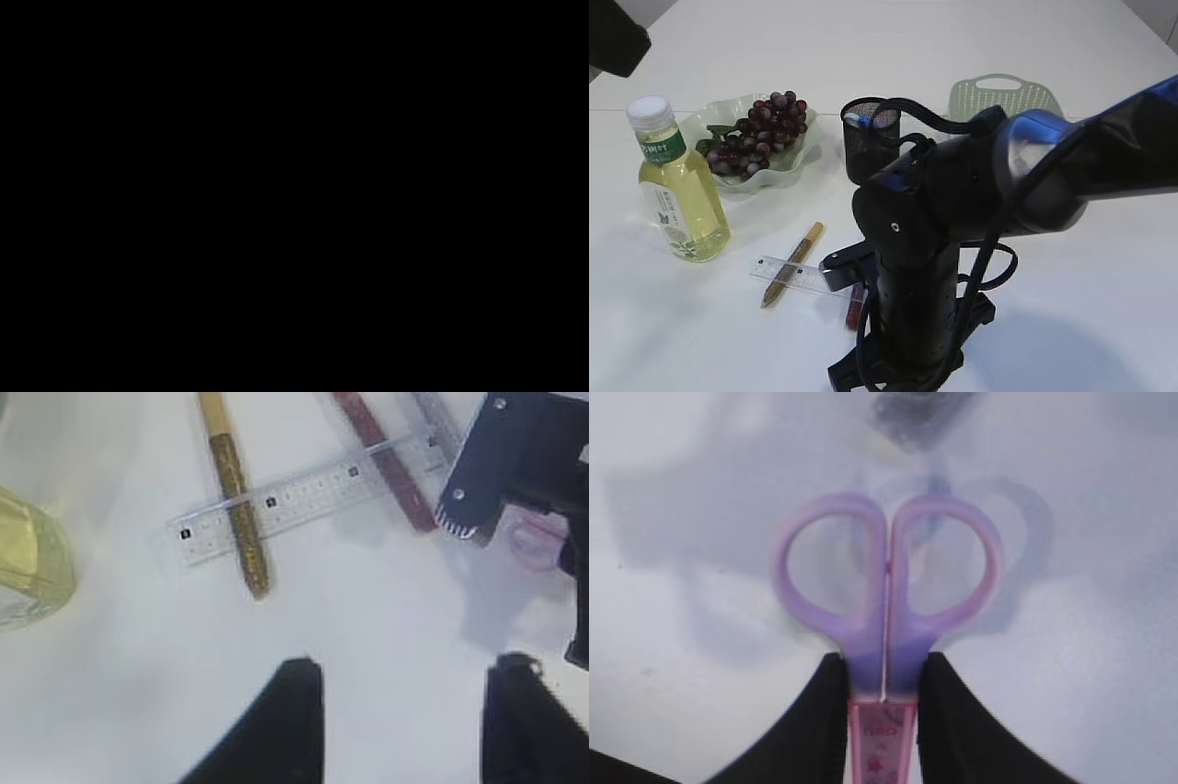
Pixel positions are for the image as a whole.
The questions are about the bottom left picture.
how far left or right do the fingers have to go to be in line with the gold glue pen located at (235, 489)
9.3cm to the left
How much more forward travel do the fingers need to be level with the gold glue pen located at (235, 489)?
33.7cm
